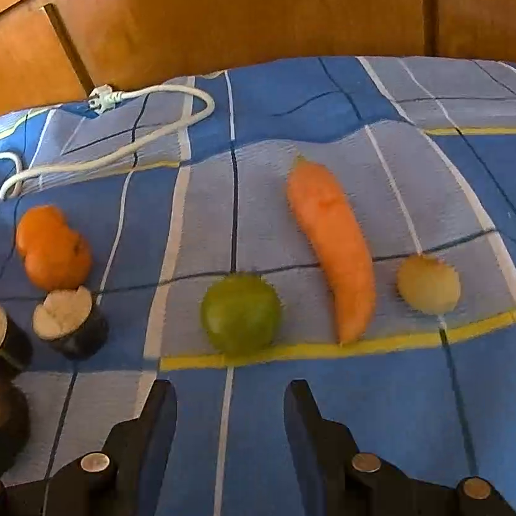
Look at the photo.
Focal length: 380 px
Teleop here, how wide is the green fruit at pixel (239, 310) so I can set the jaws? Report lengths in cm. 3.2
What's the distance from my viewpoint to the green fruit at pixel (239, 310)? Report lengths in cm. 14.8
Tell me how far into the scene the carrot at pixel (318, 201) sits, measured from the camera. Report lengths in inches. 6.9
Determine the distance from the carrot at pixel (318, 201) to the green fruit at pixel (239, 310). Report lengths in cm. 7.0
